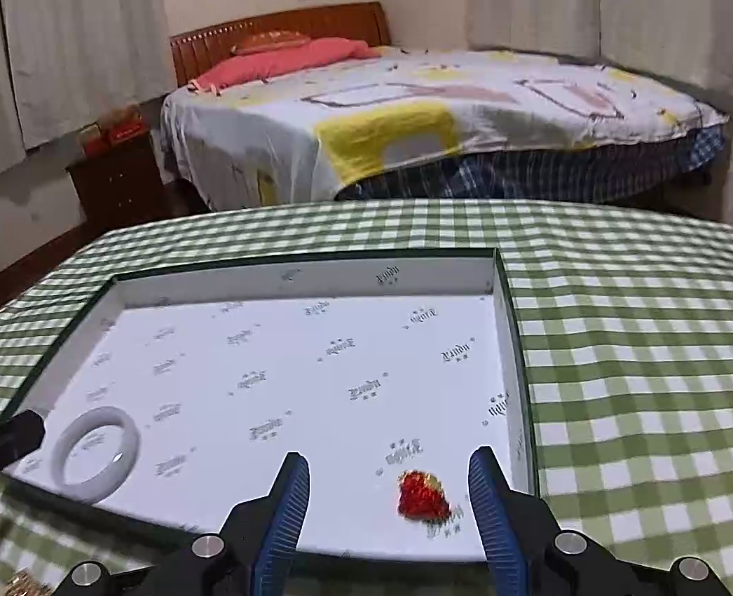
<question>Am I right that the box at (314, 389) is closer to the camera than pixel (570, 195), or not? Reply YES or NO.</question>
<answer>YES</answer>
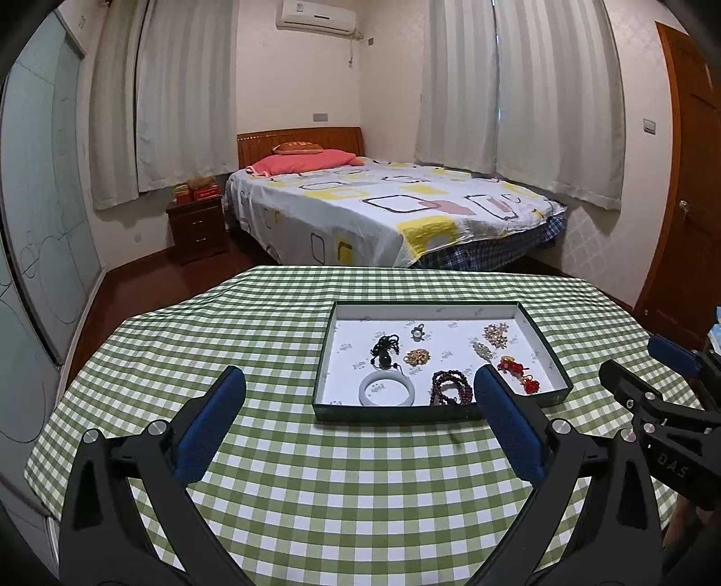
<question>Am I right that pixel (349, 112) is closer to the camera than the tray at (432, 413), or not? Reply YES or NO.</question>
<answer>NO</answer>
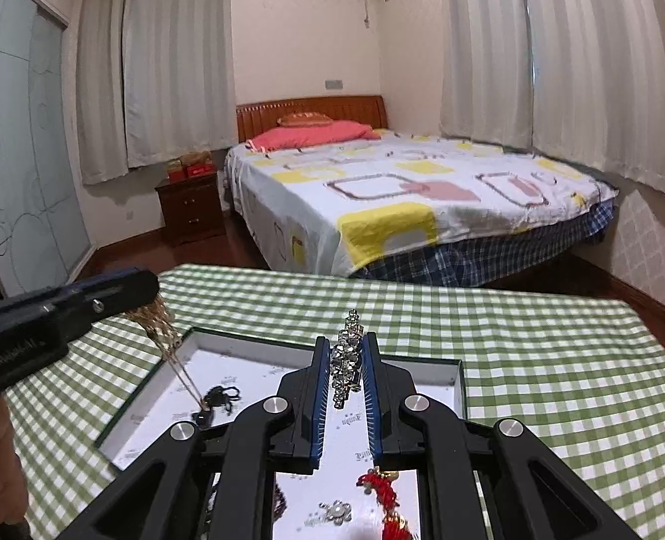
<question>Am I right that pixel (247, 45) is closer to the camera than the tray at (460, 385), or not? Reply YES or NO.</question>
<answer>NO</answer>
